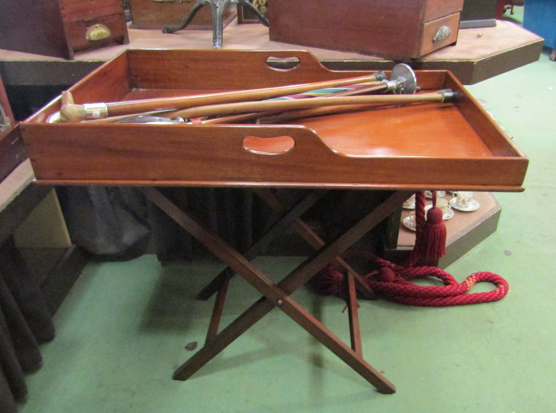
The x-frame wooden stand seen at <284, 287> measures 0.54 m across.
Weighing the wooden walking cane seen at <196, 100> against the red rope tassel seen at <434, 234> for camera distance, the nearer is the wooden walking cane.
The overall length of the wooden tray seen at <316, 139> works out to 0.90 m.
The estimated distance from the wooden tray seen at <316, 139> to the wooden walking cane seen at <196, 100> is 0.28 m.
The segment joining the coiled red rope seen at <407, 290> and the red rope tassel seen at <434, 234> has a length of 0.18 m.
